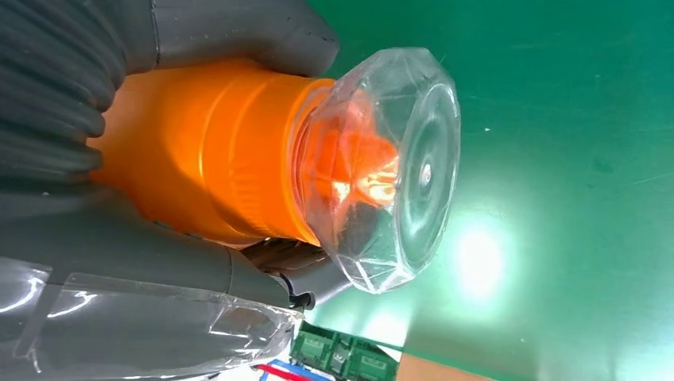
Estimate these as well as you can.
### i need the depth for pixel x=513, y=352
It's roughly 451 millimetres from the lens.

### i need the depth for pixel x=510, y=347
It's roughly 440 millimetres from the lens.

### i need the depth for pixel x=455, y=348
It's roughly 517 millimetres from the lens.

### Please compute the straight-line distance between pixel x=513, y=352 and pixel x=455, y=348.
About 88 millimetres, straight-line.

